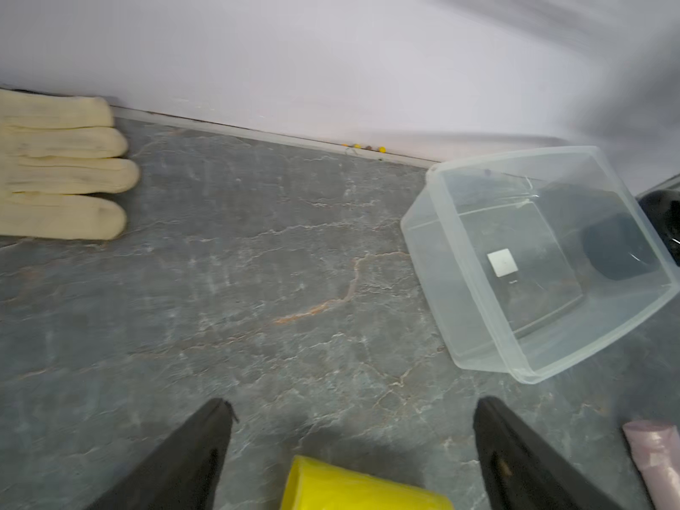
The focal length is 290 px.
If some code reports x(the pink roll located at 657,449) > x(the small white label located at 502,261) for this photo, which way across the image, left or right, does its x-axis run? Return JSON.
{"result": "right"}
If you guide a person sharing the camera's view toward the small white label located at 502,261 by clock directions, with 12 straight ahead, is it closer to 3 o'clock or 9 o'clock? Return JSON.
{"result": "3 o'clock"}
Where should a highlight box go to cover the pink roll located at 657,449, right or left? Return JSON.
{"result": "right"}
